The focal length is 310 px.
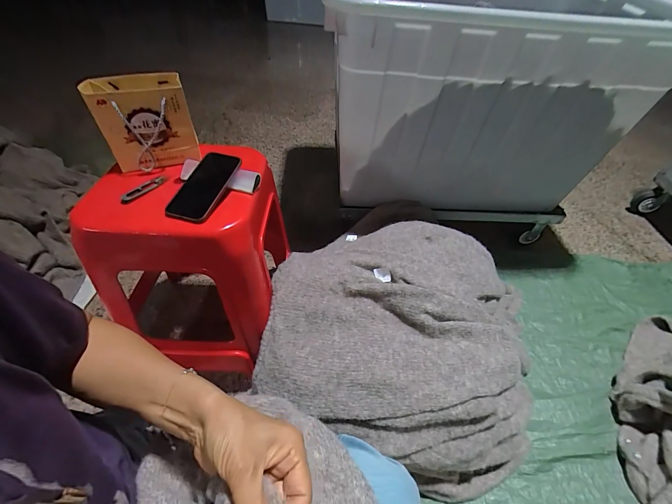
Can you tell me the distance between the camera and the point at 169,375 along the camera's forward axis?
30.7cm

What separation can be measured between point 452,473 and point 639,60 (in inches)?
38.90

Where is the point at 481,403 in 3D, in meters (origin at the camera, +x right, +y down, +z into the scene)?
(0.271, 0.283, 0.584)

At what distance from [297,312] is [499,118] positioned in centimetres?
70.6

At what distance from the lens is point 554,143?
0.89 m

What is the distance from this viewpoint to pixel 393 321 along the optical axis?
65.8 cm

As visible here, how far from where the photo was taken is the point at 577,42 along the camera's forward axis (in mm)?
674

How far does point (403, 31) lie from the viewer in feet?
2.13

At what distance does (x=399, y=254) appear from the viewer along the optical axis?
0.75 meters

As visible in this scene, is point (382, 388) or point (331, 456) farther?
point (382, 388)

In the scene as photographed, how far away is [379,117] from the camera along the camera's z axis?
85.2 cm

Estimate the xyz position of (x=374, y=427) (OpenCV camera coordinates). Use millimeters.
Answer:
(73, 330, 590)

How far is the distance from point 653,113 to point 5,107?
3121 millimetres

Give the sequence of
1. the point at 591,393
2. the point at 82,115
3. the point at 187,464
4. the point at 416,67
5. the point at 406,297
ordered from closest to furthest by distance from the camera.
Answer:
the point at 187,464, the point at 406,297, the point at 416,67, the point at 591,393, the point at 82,115

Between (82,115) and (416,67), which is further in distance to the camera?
(82,115)

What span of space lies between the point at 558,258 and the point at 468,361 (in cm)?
85.4

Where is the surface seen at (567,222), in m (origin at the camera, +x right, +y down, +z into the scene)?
(0.958, -0.121, 1.298)

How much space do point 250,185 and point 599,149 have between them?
3.202ft

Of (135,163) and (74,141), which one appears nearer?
(135,163)

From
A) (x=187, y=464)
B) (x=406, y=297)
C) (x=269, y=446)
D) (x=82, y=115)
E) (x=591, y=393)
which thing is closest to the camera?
(x=269, y=446)

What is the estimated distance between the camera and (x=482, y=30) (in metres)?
0.67

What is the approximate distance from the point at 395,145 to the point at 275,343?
2.025 feet

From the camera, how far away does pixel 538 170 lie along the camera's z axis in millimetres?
961
